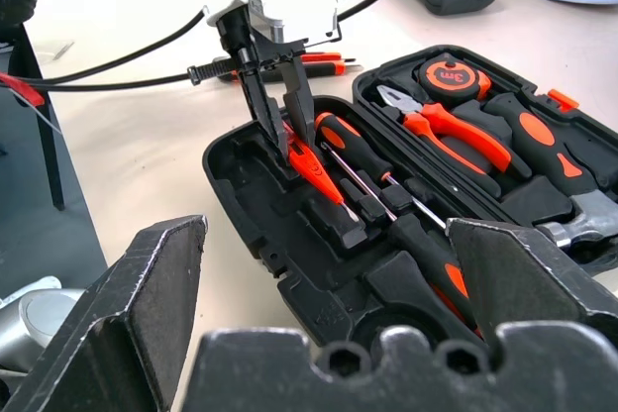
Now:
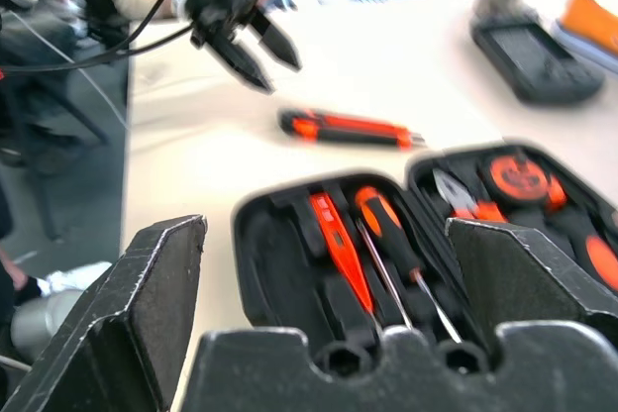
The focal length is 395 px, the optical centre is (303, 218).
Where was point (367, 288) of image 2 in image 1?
[348, 198]
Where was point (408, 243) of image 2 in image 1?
[372, 150]
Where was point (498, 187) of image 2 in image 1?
[436, 87]
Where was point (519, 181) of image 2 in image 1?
[452, 80]
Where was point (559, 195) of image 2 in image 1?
[487, 84]
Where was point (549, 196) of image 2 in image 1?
[479, 87]
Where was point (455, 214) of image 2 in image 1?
[405, 118]
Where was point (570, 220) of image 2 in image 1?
[502, 104]
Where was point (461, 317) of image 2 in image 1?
[434, 200]
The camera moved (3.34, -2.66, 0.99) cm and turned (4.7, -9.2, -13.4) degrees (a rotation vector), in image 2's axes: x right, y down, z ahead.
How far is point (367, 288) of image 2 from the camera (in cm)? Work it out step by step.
Same point in image 1: (348, 198)
Lens distortion: small
With the camera's turn undone = (348, 198) rotated by (-4.7, 9.2, 13.4) degrees = (413, 249)
Parallax in x = 413 − 367 = 46 px
Pixels from centre = 413 − 303 = 110 px
Depth = (focal length × move right − pixels from centre × move ahead) ÷ parallax = (395 × 3.34 − 110 × 0.99) ÷ 46 = (1319.3 − 108.9) ÷ 46 = 1210.4 ÷ 46 = 26.3 cm
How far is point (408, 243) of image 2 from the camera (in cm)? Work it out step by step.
Same point in image 1: (372, 150)
Lens distortion: small
With the camera's turn undone = (372, 150) rotated by (-4.7, 9.2, 13.4) degrees = (449, 206)
Parallax in x = 449 − 408 = 41 px
Pixels from centre = 449 − 303 = 146 px
Depth = (focal length × move right − pixels from centre × move ahead) ÷ parallax = (395 × 3.34 − 146 × 0.99) ÷ 41 = (1319.3 − 144.54) ÷ 41 = 1174.76 ÷ 41 = 28.7 cm
